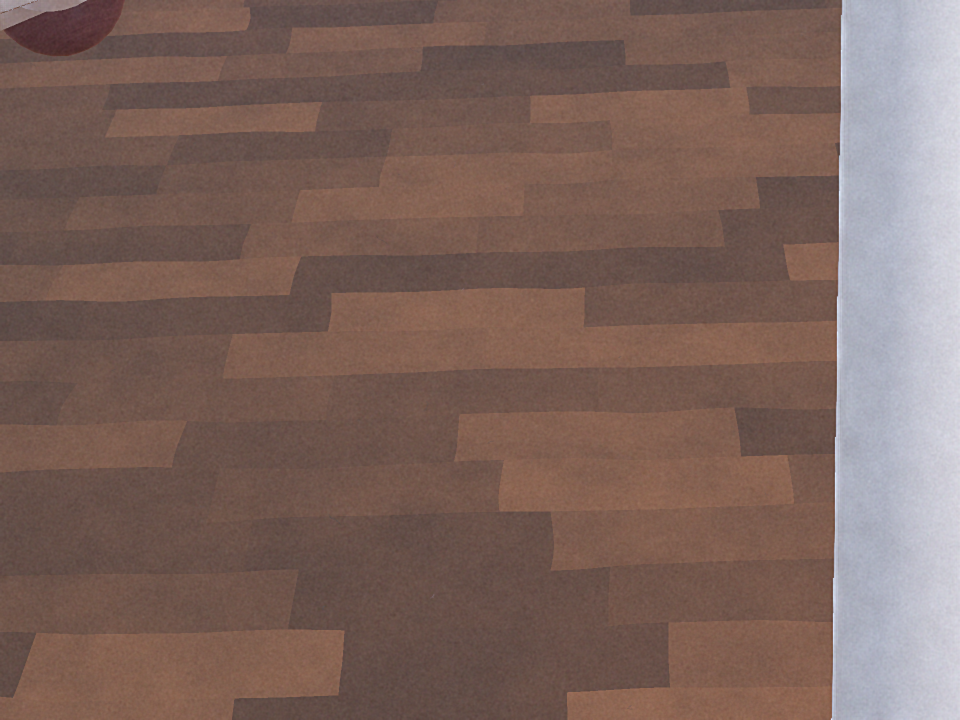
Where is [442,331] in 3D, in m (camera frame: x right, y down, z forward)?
(-0.026, -0.020, 1.428)

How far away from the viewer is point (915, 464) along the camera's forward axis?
0.625 metres

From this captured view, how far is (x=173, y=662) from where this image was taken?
3.761 feet

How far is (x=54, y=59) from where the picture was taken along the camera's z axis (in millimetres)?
1866

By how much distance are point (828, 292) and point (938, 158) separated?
0.880 m

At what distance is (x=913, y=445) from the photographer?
2.041 ft

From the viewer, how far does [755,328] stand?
1407 millimetres

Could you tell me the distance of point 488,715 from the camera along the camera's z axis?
43.10 inches

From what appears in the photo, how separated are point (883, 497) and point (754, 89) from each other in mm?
1126

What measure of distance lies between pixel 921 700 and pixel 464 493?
0.616m

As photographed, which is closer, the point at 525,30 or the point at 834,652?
the point at 834,652

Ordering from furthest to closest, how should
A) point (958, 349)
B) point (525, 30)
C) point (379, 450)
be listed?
point (525, 30) > point (379, 450) > point (958, 349)

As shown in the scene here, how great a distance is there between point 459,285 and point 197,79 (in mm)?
449

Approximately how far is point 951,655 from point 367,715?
0.500m

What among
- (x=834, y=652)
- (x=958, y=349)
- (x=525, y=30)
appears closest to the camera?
(x=958, y=349)

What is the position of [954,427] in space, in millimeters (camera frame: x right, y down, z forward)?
(142, 20, 613)

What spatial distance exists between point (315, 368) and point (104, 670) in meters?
0.318

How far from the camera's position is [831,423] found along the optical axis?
1.306 metres

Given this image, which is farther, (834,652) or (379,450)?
(379,450)

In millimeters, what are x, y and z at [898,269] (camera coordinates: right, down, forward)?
(121, -26, 595)

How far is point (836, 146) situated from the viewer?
1.630 metres

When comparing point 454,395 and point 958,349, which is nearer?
point 958,349

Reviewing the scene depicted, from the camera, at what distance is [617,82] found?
1.754 m
